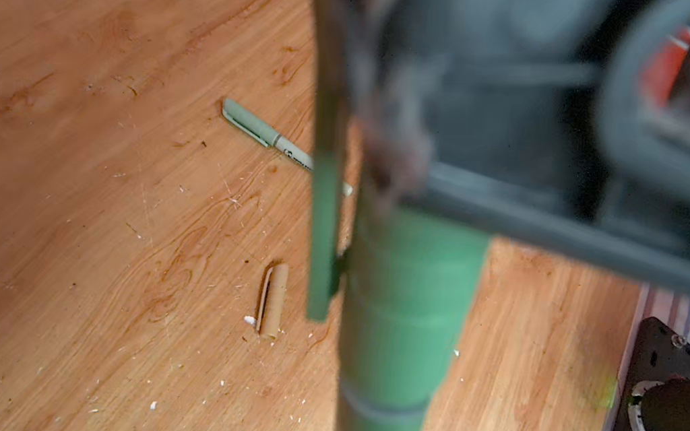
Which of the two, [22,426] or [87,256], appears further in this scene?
[87,256]

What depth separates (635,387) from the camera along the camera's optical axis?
41.7 centimetres

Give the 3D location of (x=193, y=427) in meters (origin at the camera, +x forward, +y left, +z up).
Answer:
(0.309, 0.105, -0.139)

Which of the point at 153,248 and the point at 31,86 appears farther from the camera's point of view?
the point at 31,86

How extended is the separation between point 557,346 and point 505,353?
0.06m

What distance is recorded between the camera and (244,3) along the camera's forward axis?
49.7 cm

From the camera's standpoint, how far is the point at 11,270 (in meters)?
0.32

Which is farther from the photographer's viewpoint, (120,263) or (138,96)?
(138,96)

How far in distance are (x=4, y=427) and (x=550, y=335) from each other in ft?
1.43

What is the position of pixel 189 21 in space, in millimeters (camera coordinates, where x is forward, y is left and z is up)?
(464, 154, 178)

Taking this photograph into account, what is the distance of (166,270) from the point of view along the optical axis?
0.35m

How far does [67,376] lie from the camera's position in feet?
0.99

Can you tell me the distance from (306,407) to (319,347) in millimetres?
44

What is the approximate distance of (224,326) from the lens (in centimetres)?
34.5

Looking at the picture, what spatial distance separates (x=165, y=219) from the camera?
0.37m

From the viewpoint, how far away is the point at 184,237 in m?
0.37

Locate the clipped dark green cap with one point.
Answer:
[418, 269]

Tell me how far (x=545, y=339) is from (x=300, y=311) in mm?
234
